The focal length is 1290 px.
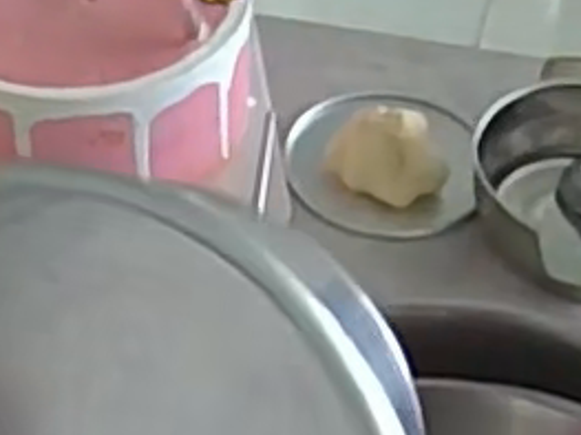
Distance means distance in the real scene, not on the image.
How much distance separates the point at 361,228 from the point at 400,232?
0.022 m

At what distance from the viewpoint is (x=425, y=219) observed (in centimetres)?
70.4

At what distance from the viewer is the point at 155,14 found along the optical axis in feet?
2.188

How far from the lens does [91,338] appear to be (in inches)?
12.73

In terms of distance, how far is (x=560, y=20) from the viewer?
1.679 meters

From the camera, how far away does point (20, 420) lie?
32.7cm

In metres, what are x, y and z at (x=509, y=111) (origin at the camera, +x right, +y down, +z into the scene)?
(0.113, -0.055, 0.675)

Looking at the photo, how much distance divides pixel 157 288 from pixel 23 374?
0.041 m

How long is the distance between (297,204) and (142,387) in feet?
1.197

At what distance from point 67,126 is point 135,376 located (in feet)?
1.084

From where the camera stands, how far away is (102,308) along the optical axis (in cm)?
32.2

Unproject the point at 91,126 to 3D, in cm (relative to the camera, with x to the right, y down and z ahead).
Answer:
(-9.8, -4.5, 63.4)

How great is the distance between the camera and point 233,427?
318 millimetres

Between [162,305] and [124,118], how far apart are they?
0.325 meters

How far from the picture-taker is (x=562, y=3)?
167.9 cm

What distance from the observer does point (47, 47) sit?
2.108 feet

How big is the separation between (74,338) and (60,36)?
0.352 m

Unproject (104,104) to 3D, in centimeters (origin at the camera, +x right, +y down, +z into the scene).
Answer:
(-9.1, -5.5, 63.2)
